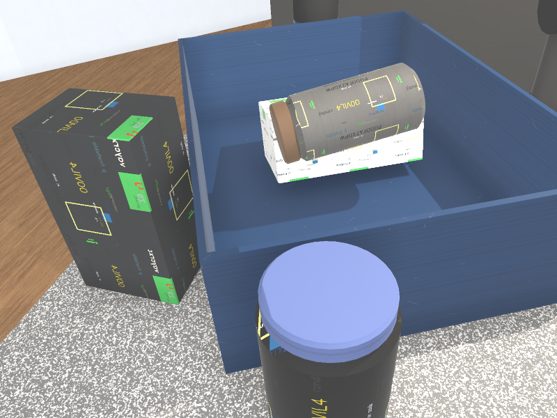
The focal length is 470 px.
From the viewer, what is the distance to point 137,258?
0.38 m

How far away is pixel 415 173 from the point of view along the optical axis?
527mm

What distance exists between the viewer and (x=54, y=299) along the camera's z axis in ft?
1.36

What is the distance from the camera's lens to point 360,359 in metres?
0.23

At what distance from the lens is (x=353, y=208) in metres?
0.48

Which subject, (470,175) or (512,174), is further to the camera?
(470,175)

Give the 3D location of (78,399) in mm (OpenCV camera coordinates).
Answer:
(-146, 139, 339)

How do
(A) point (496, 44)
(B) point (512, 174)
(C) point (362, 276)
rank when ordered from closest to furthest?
1. (C) point (362, 276)
2. (B) point (512, 174)
3. (A) point (496, 44)

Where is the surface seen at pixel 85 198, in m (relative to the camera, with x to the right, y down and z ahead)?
(-0.144, -0.008, 0.348)

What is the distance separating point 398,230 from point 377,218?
0.18 m

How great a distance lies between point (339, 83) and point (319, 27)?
0.22 metres

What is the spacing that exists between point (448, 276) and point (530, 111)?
0.18 meters

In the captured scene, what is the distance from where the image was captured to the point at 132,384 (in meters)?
0.34

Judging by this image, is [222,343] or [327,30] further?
[327,30]

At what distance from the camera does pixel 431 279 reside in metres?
0.33

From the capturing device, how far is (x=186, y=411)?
1.072ft

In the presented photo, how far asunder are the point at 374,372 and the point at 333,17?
1.660 feet

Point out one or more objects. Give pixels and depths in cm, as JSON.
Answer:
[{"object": "jar", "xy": [348, 113], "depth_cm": 40.7}, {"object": "box", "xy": [118, 188], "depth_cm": 33.1}]
